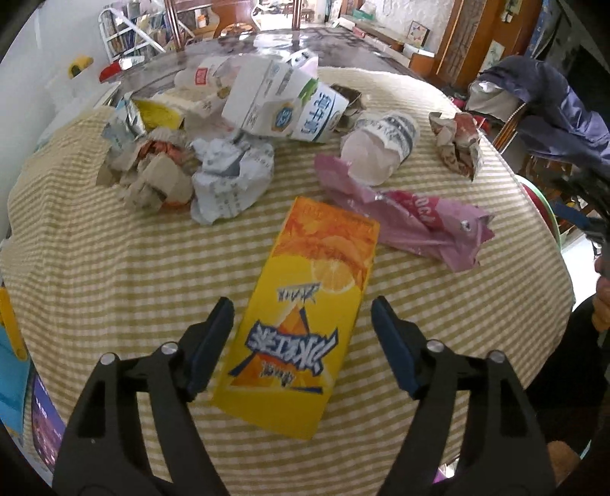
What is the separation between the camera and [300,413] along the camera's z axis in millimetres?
91

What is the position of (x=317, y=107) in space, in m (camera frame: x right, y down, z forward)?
(0.011, -0.104, 0.164)

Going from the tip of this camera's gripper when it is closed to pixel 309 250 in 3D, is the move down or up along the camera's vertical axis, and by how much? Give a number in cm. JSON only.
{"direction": "up", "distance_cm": 2.8}

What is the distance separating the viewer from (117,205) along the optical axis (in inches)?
6.98

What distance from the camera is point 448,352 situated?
0.067 m

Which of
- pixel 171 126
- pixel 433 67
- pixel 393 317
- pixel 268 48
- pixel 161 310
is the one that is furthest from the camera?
pixel 433 67

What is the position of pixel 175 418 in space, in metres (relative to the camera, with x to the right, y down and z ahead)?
(-0.034, 0.048, 0.042)

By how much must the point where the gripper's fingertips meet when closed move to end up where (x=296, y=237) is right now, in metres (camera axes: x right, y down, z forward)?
(-0.003, -0.036, 0.003)

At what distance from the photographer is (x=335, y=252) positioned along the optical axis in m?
0.127

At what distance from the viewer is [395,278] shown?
0.161m

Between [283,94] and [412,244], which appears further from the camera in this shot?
[412,244]

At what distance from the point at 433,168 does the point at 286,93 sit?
177 mm

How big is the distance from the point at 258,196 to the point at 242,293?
72mm

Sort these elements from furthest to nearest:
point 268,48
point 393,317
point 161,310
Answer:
point 268,48 > point 161,310 > point 393,317

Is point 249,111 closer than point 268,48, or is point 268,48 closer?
point 249,111

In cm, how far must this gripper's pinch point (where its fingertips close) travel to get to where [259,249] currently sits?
5.5

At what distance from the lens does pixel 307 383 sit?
98 millimetres

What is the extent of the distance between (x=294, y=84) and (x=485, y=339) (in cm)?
24.2

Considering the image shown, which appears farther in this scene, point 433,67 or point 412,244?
point 433,67

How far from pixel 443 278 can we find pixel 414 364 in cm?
12.2

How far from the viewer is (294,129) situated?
0.544ft

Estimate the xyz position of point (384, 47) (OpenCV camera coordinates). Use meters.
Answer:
(0.961, -2.248, 1.946)

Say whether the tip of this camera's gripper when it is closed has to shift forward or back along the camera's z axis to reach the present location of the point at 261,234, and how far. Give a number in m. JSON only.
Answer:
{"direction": "forward", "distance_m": 0.041}

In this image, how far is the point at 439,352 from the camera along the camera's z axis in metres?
0.068

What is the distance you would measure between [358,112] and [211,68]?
18.0 centimetres

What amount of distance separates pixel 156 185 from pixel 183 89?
0.858 ft

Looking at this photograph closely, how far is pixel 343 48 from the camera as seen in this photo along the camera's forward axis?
1.293 feet
